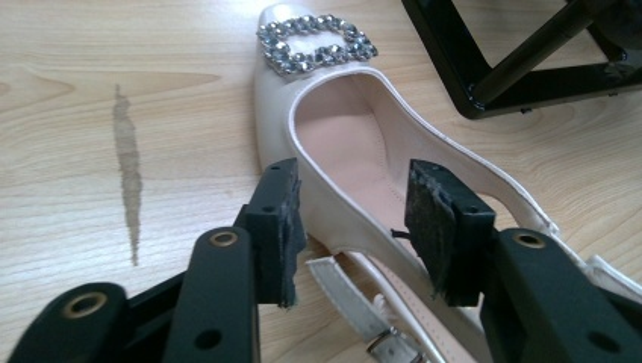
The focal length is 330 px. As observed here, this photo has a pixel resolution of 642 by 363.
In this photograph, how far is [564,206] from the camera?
0.782ft

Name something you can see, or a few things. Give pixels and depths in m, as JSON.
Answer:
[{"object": "black rack", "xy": [521, 53], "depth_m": 0.195}]

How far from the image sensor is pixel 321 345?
153 millimetres

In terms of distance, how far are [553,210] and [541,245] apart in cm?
20.4

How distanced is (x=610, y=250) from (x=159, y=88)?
31.9 cm

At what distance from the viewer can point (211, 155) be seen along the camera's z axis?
170mm

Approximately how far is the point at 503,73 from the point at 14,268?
271mm

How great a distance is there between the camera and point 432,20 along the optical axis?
25.2cm

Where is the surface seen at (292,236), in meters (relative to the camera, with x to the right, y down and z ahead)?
(-0.008, 0.015, 0.090)

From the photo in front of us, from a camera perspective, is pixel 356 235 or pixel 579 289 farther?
pixel 356 235

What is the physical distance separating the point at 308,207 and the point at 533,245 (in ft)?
0.311

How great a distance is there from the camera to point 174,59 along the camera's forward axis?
0.184 metres

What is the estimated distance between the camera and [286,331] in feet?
0.494

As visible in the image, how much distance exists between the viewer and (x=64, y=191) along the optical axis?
143 millimetres

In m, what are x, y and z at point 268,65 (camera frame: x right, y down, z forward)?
(-0.027, -0.059, 0.167)

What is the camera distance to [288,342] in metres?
0.149

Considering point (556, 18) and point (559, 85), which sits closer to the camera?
point (556, 18)

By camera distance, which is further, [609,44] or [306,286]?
[609,44]
